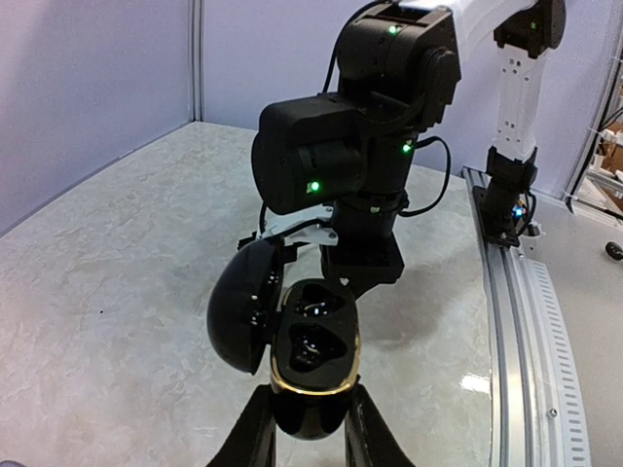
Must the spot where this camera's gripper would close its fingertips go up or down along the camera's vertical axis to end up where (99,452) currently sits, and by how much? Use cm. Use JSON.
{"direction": "down", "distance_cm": 13.0}

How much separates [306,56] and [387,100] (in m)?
0.611

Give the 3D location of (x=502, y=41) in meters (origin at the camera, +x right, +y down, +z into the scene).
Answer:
(0.242, -0.234, 0.319)

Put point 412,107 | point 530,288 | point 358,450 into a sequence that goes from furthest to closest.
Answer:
1. point 530,288
2. point 412,107
3. point 358,450

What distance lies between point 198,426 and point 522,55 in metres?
0.523

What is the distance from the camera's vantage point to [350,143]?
20.7cm

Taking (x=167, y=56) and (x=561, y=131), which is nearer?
(x=561, y=131)

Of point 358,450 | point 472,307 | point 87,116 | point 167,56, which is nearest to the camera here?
point 358,450

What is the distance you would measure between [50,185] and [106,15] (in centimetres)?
35.2

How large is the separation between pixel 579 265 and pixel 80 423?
73.7 cm

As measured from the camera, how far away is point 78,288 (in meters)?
0.330

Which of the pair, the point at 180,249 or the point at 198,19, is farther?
the point at 198,19

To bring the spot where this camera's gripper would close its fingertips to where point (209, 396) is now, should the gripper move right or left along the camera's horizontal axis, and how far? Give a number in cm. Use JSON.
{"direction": "left", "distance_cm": 8.7}

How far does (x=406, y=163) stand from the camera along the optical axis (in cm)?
23.9

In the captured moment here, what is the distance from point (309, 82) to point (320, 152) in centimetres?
63.8

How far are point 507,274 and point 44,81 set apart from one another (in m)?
0.816

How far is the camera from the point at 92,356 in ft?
0.864

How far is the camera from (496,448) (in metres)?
0.222

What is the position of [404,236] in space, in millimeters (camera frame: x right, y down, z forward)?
(142, 11, 479)

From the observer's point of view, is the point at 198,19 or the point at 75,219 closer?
the point at 75,219

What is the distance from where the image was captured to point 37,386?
22.0 cm

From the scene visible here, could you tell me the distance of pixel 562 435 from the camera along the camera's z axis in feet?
0.722

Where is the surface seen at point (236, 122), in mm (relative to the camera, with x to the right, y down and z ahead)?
(-203, -299, 879)

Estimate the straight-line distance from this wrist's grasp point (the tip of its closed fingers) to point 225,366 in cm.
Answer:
21.8

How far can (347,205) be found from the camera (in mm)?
264

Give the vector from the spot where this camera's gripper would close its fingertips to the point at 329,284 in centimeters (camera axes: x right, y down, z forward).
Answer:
(0.6, -3.6, 0.6)

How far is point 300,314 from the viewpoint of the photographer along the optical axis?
0.289ft
